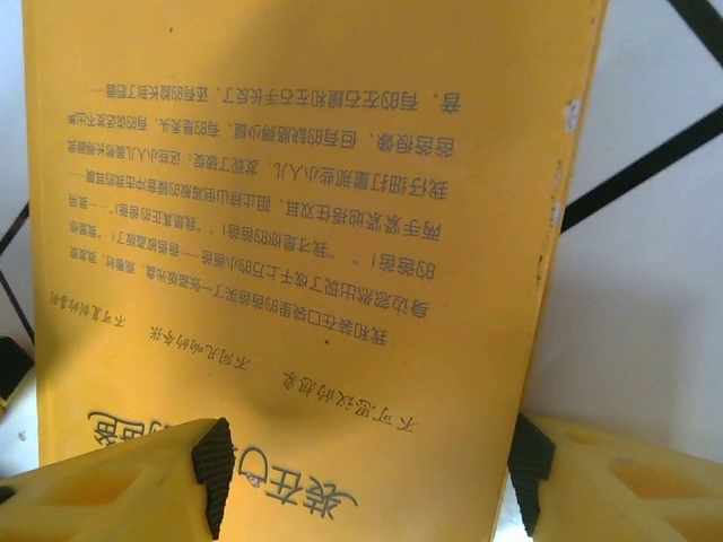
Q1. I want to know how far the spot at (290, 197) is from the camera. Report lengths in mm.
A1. Roughly 95 mm from the viewpoint.

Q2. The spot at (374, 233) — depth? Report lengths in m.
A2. 0.089 m.

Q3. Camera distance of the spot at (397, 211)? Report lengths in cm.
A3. Approximately 8.7 cm.

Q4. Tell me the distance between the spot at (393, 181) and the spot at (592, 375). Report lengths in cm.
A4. It comes to 5.4 cm.

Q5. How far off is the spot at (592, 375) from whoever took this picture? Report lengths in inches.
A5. Roughly 3.4 in from the viewpoint.

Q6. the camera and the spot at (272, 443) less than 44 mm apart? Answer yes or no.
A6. no

